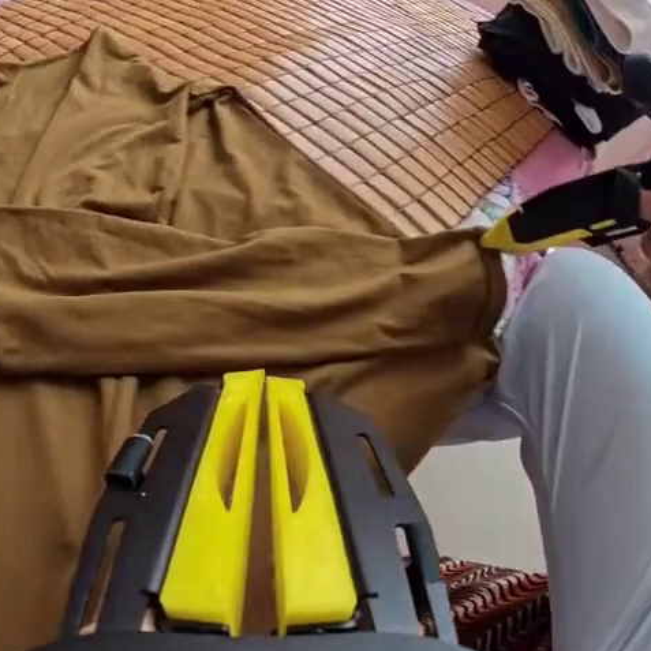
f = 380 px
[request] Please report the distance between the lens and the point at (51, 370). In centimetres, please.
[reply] It's roughly 19.3 centimetres from the lens.
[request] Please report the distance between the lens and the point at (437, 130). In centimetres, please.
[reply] It's roughly 41.3 centimetres from the lens.
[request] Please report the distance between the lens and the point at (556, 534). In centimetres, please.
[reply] It's roughly 26.7 centimetres from the lens.
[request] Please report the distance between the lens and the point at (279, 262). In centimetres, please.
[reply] It's roughly 26.0 centimetres from the lens.
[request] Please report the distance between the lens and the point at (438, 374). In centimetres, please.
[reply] It's roughly 28.3 centimetres from the lens.
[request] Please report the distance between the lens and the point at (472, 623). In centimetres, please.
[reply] It's roughly 33.9 centimetres from the lens.
